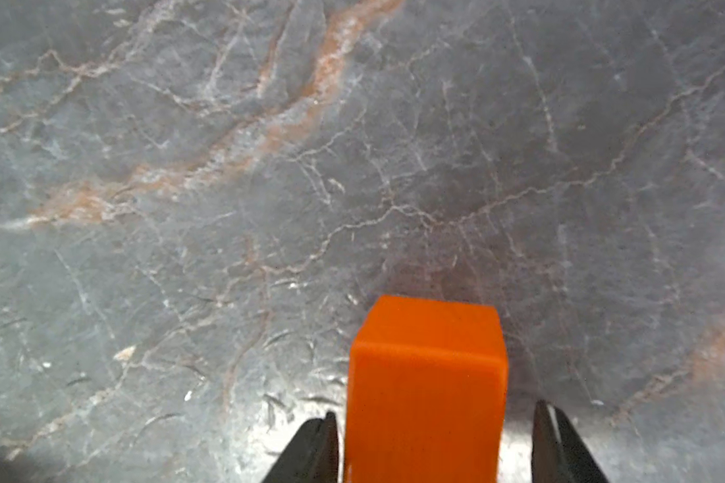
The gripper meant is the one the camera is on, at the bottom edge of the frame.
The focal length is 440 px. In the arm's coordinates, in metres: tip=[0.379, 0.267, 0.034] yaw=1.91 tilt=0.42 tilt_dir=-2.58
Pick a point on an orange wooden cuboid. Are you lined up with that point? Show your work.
Orange wooden cuboid: at (424, 367)
Where the gripper would land: (445, 460)
Error right in the picture ≈ -0.003 m
Error up in the picture ≈ 0.023 m
Picture right, in the arm's axes = (cos(yaw), sin(yaw)) = (cos(1.91), sin(1.91)) = (-0.333, 0.943)
Picture up, in the arm's axes = (-sin(yaw), cos(yaw)) = (-0.943, -0.333)
Move = error right × picture right + error up × picture up = -0.003 × (-0.333, 0.943) + 0.023 × (-0.943, -0.333) = (-0.021, -0.010) m
Goal = tip + move = (0.379, 0.267) + (-0.021, -0.010) = (0.358, 0.257) m
Length of the move = √((-0.021)² + (-0.010)²) = 0.023 m
Lined up (within 0.02 m)? 0.023 ≥ 0.02, so no
